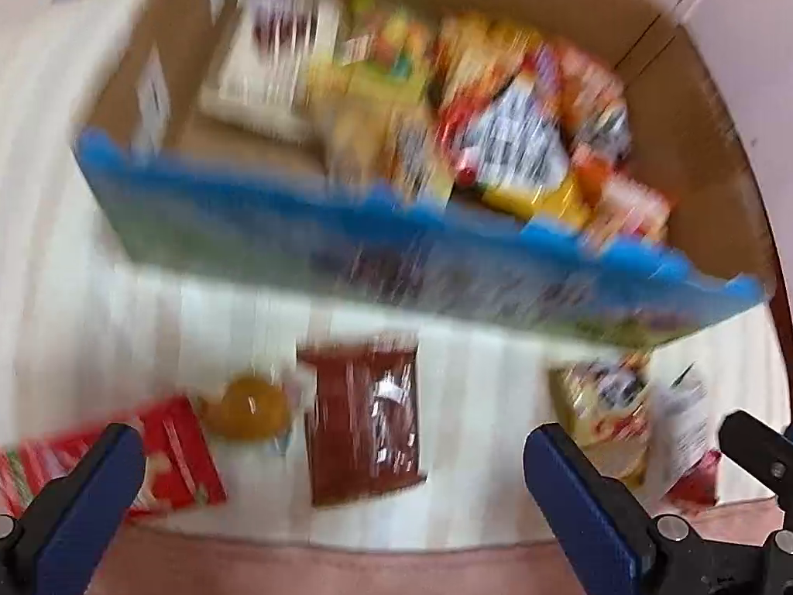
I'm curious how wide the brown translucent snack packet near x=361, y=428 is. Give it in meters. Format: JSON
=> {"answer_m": 0.060}
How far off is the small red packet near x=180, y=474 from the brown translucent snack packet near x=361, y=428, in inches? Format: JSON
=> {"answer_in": 3.8}
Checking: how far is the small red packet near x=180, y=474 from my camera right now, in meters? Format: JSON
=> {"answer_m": 0.220}
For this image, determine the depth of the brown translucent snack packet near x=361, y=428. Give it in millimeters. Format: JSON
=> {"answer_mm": 243}
